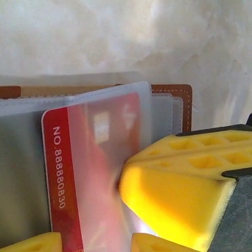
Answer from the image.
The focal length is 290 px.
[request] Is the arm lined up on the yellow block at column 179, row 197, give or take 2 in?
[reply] Yes
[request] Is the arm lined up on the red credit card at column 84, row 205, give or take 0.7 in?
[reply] Yes
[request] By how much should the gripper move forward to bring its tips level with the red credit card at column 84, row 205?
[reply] 1.5 cm from the fingertips.
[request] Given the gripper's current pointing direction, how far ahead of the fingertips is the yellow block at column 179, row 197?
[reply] I'd say 1.1 cm.
